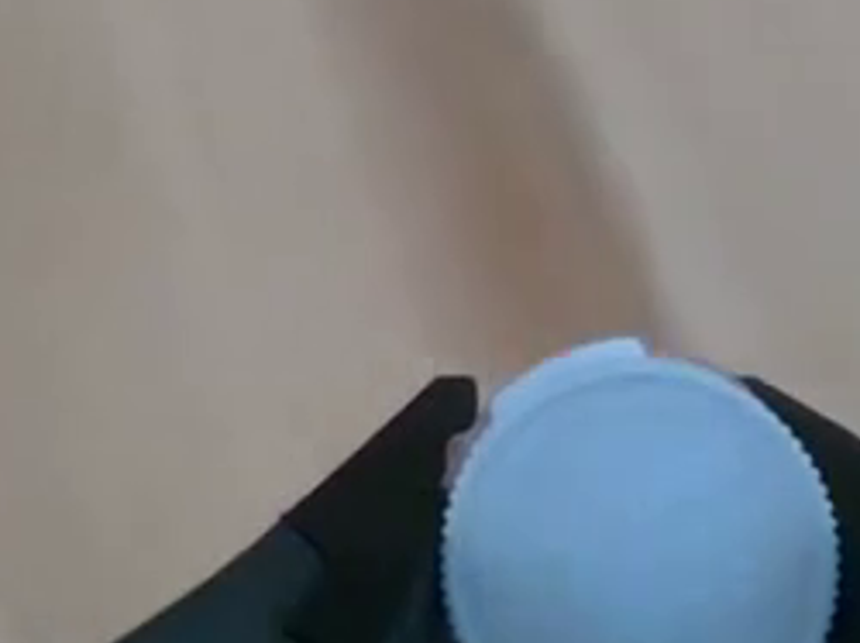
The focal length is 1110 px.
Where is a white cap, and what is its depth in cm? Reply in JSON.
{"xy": [638, 527], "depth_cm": 7.6}
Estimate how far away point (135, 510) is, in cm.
32.3
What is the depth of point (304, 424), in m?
0.33
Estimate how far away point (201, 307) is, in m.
0.34
